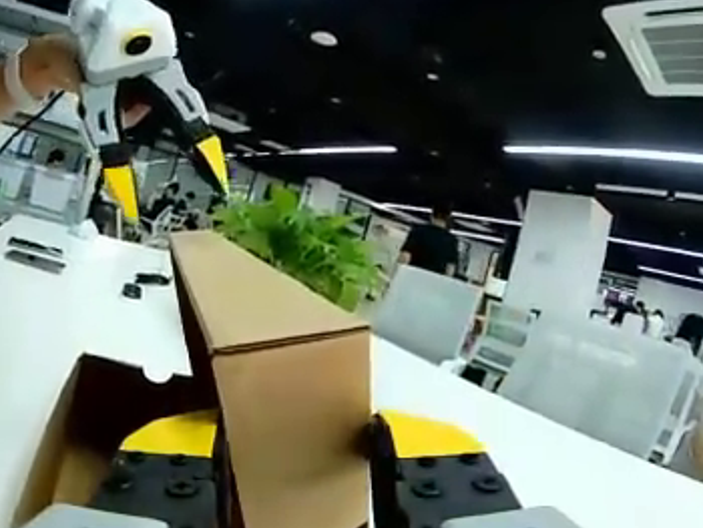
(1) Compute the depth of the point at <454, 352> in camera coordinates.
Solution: The point at <454, 352> sits about 184 cm away.
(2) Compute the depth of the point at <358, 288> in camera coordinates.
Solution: The point at <358, 288> sits about 84 cm away.
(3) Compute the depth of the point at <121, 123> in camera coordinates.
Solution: The point at <121, 123> sits about 30 cm away.
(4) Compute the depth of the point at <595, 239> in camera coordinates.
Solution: The point at <595, 239> sits about 529 cm away.
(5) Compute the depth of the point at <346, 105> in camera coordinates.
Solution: The point at <346, 105> sits about 447 cm away.
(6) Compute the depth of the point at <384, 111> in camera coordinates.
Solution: The point at <384, 111> sits about 439 cm away.
